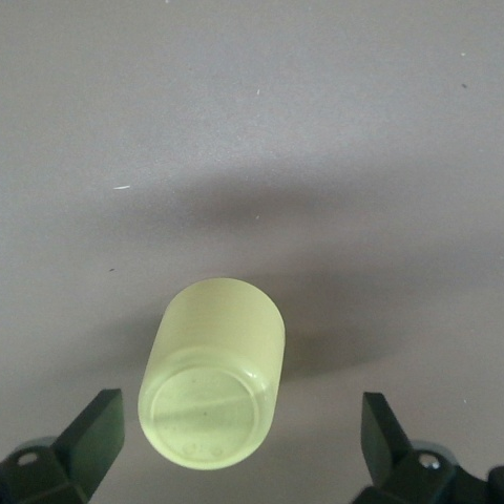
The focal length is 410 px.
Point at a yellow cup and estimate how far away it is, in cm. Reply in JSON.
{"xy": [214, 387], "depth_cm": 16.3}
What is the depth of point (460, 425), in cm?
26.4
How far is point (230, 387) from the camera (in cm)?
16.3
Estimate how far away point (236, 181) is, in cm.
23.1
